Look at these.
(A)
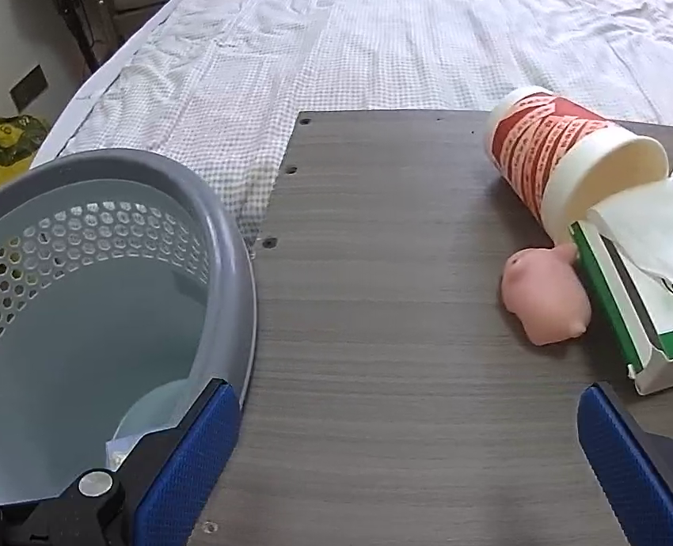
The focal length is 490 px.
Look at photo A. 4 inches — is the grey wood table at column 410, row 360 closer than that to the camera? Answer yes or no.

no

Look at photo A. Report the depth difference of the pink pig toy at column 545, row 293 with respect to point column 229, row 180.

Depth difference is -9.9 inches.

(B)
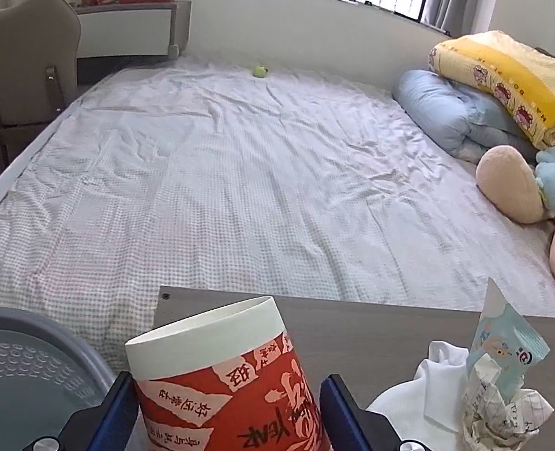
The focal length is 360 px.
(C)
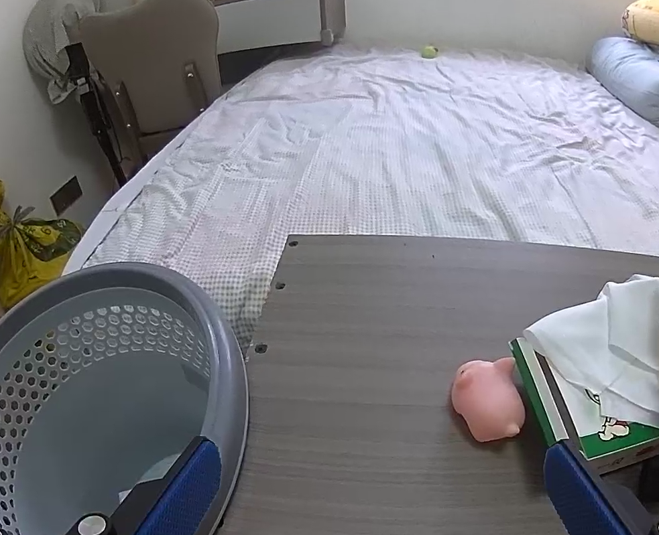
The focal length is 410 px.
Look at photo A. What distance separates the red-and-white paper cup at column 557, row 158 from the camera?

It's about 7.4 inches away.

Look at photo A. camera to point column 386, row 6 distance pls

About 24.9 inches from the camera.

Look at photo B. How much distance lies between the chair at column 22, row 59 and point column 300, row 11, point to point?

~46.6 inches

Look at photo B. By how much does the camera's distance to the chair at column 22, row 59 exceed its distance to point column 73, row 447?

Estimated 29.8 inches.

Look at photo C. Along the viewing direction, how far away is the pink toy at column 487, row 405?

7.1 inches, roughly.

